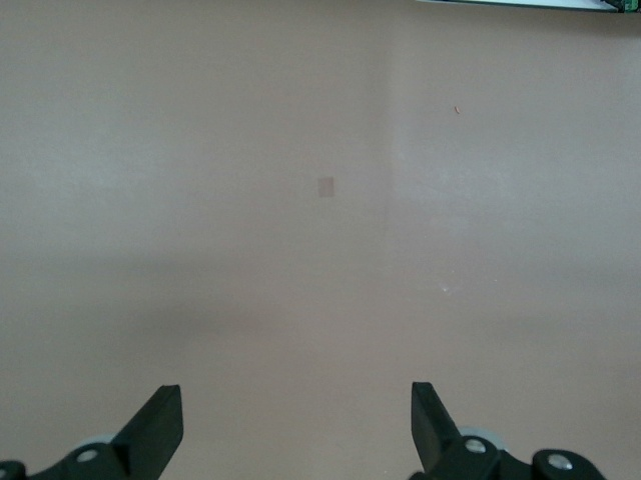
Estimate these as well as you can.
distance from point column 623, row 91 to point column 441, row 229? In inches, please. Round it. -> 14 inches
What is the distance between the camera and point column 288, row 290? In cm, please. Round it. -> 60 centimeters
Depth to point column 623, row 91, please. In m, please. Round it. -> 0.58 meters
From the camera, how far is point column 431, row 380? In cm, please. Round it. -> 62 centimeters
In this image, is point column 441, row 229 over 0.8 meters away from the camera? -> No
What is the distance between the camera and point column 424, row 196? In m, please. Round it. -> 0.59 meters
